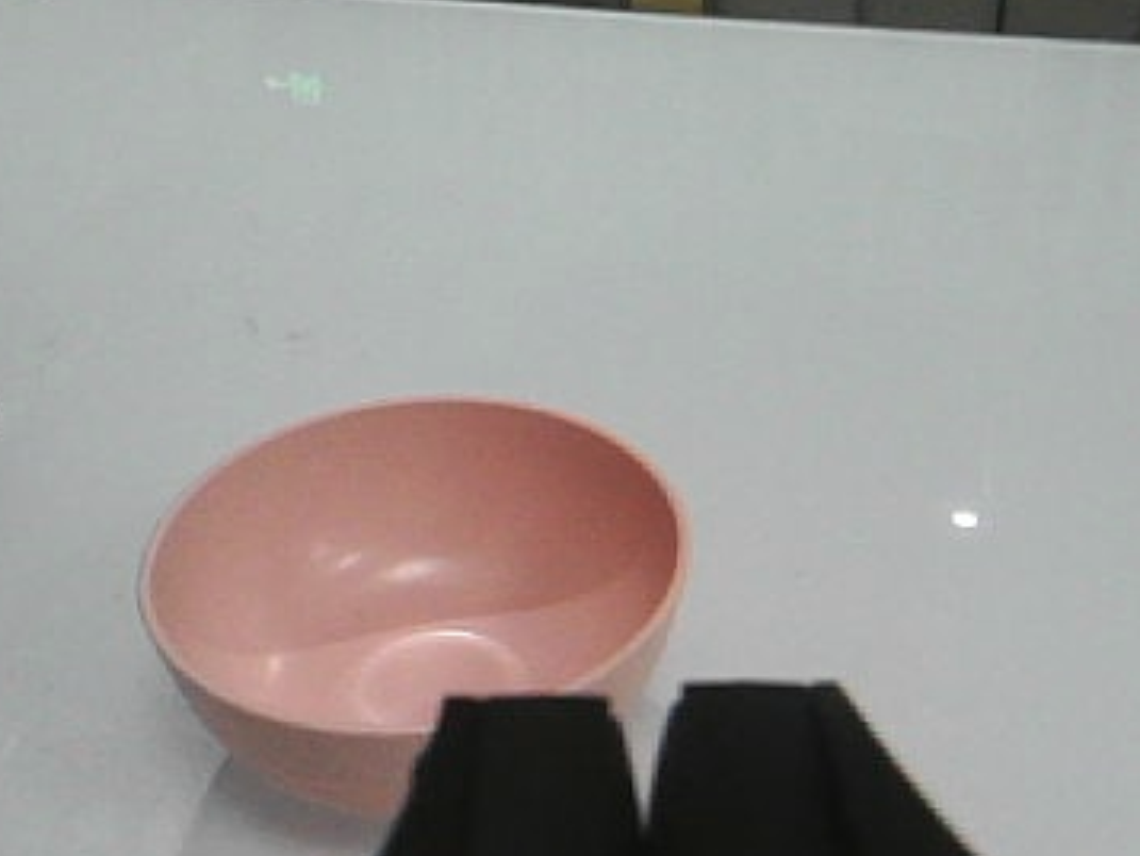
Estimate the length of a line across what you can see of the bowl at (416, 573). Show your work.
Real size ≈ 13.2 cm
Edge pixels: (181, 688), (666, 482)
Apparent size = √((666 − 181)² + (688 − 482)²) = 527 px
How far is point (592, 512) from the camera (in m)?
0.43
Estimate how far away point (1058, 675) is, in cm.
43.1
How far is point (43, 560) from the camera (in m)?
0.48
